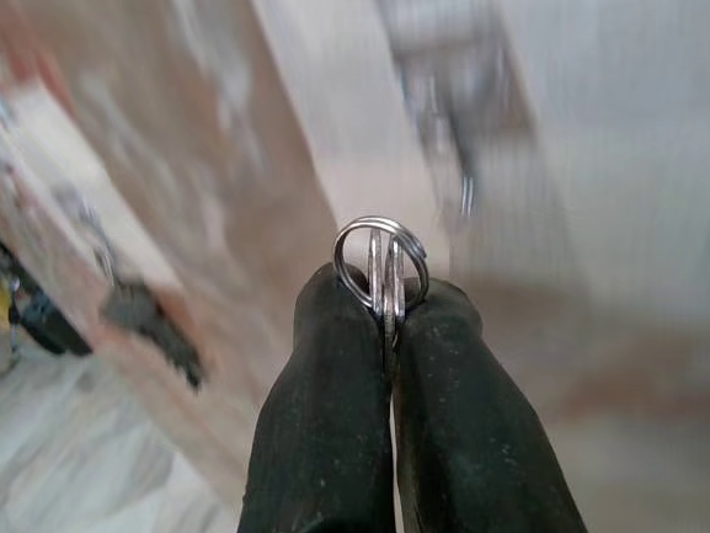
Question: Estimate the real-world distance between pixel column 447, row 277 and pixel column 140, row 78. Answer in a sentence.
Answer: The estimated distance from pixel column 140, row 78 to pixel column 447, row 277 is 112mm.

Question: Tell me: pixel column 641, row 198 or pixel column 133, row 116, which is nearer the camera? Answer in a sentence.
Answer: When pixel column 641, row 198 and pixel column 133, row 116 are compared by distance to the camera, the closer is pixel column 641, row 198.

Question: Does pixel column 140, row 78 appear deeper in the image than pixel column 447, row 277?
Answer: yes

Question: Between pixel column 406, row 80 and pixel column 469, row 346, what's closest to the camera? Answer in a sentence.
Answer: Comparing how far pixel column 406, row 80 and pixel column 469, row 346 are from the camera, the nearer is pixel column 469, row 346.

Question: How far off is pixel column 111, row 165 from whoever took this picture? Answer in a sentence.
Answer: Pixel column 111, row 165 lies at roughly 197mm from the camera.

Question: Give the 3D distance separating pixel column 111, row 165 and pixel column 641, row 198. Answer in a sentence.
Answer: Pixel column 641, row 198 lies at a distance from pixel column 111, row 165 of about 189mm.

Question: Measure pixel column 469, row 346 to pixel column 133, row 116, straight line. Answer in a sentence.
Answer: The direct distance between pixel column 469, row 346 and pixel column 133, row 116 works out to 145mm.

